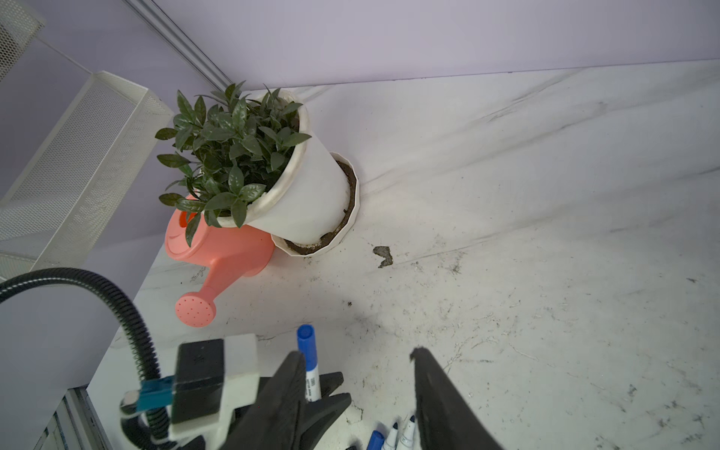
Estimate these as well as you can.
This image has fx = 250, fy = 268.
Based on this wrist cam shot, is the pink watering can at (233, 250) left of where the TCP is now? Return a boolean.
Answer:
true
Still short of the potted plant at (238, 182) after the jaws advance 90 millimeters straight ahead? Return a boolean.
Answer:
true
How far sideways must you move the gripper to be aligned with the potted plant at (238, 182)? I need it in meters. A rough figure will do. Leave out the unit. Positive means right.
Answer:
-0.11
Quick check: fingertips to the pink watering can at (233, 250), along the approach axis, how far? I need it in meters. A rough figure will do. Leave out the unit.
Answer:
0.23
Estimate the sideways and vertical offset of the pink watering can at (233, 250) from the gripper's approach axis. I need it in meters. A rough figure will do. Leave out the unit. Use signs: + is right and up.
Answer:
-0.17, -0.11
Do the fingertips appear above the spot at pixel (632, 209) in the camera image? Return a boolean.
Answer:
false
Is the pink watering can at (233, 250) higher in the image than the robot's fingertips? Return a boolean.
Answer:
true
